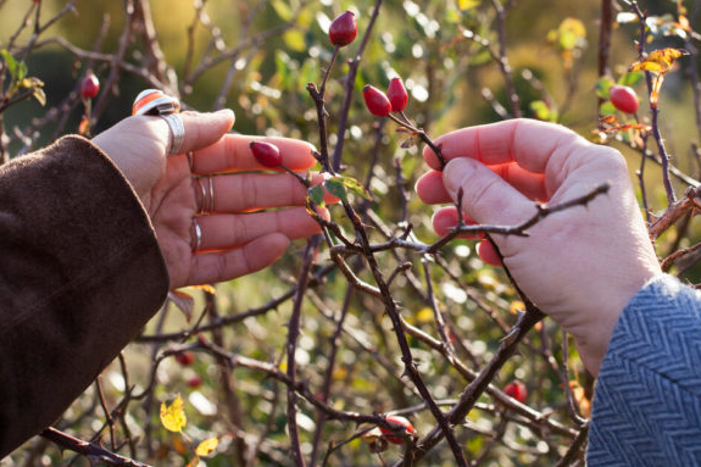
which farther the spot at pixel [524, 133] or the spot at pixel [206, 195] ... the spot at pixel [206, 195]
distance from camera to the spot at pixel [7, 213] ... 556 mm
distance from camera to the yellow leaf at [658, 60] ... 602 mm
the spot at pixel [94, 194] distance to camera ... 575 mm
